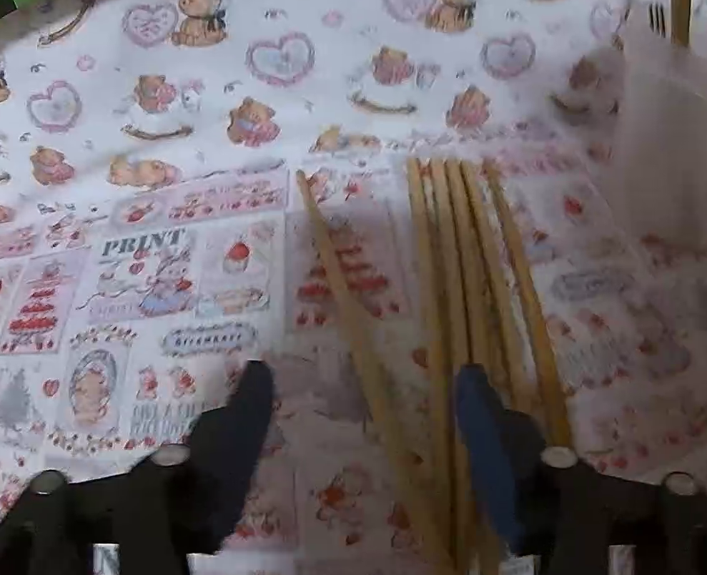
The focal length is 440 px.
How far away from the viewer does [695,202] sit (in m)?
0.17

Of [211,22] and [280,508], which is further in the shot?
[211,22]

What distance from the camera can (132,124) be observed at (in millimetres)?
215

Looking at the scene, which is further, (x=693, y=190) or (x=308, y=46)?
(x=308, y=46)

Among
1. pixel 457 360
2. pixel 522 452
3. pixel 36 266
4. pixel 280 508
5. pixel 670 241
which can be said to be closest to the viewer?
pixel 522 452

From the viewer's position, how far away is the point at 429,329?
173 millimetres

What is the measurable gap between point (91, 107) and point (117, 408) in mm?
161

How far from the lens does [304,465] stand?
0.15 m

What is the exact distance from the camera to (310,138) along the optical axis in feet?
0.82

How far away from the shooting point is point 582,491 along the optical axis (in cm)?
6.8

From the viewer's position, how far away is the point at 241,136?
239mm

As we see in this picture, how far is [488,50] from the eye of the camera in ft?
0.71

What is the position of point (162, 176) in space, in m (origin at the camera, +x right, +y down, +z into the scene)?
(-0.120, -0.068, 0.250)

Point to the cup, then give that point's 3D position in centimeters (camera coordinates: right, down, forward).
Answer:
(684, 139), at (14.8, -6.3, 14.7)

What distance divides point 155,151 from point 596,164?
0.876ft

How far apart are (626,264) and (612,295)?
0.90 inches

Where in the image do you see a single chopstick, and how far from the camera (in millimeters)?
[341, 282], 195 millimeters

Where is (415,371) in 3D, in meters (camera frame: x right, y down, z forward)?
(0.024, 0.032, 0.166)
